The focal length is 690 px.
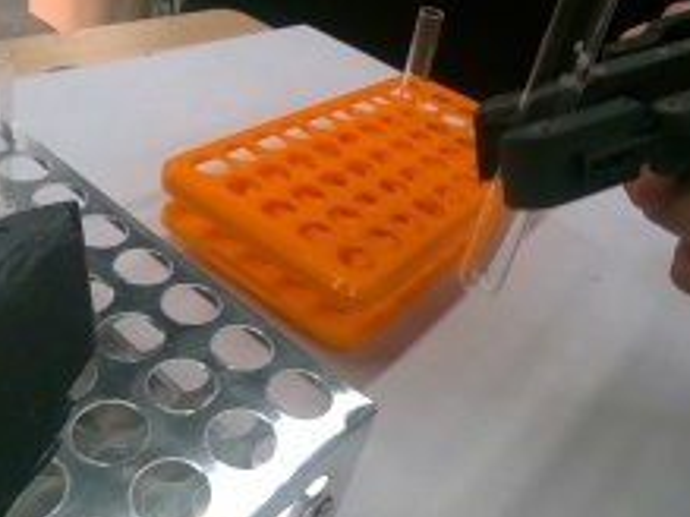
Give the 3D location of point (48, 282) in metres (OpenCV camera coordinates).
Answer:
(-0.034, 0.003, 0.079)

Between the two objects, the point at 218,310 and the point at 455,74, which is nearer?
the point at 218,310

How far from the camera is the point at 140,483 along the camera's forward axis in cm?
16.5

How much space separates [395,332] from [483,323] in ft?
0.174

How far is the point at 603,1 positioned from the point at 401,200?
182mm

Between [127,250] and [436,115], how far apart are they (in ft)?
0.881

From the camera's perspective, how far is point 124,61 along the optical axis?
51.4cm

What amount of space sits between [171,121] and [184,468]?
1.078 feet

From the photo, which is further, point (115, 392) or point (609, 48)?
point (609, 48)

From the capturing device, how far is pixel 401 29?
132.8 centimetres

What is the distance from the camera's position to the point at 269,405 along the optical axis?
7.61 inches

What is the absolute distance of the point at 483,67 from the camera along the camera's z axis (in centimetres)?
123.5

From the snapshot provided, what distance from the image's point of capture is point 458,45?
4.126 feet

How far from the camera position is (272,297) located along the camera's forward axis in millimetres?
314

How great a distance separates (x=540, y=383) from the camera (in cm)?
33.6

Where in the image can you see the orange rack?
[313, 200]

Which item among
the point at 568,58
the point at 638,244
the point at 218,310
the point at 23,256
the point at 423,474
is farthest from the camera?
the point at 638,244

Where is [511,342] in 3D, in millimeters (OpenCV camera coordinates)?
(86, 43, 356)
